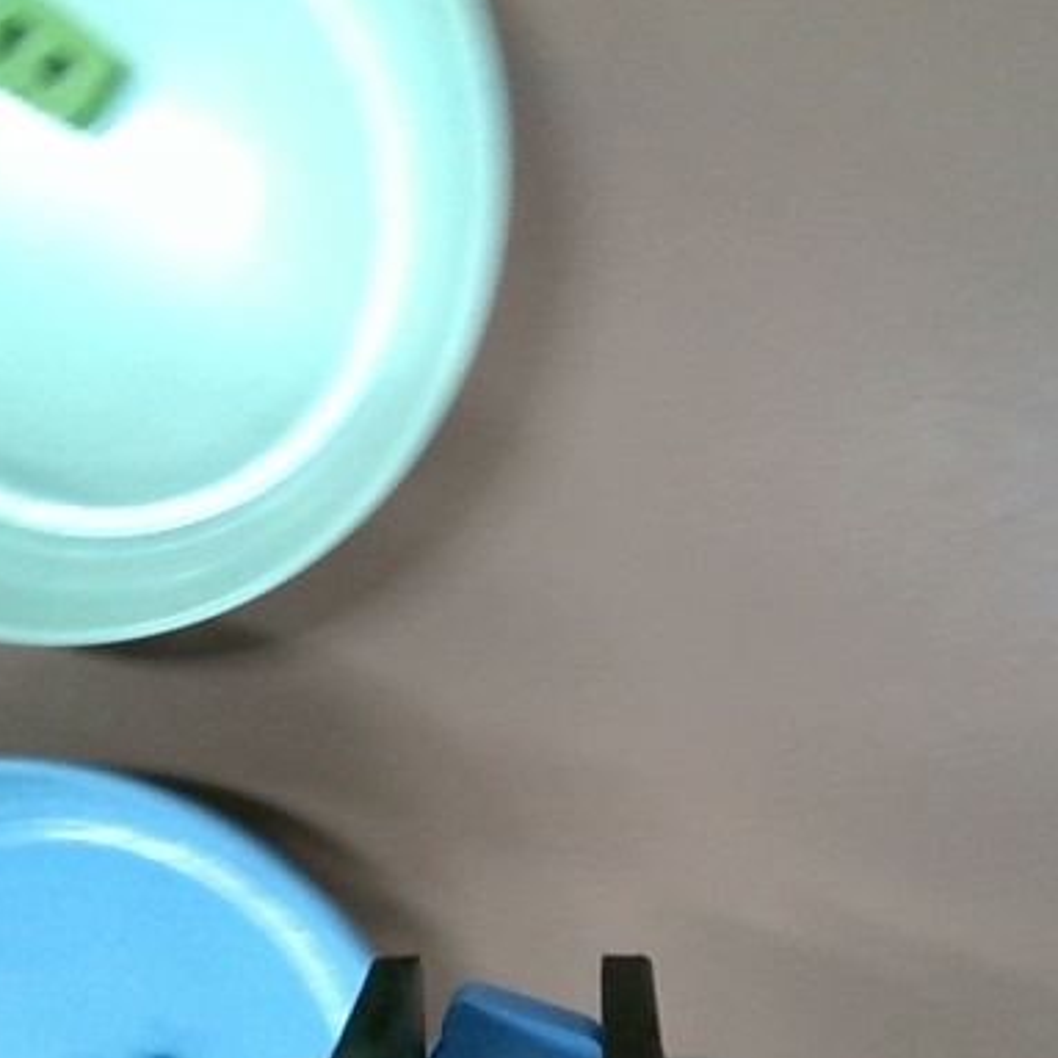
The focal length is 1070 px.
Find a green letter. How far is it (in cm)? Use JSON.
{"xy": [31, 51], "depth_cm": 23.7}
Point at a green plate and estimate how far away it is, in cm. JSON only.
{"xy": [81, 407], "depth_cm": 25.9}
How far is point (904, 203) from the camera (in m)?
0.244
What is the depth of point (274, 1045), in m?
0.274
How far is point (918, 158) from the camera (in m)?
0.242
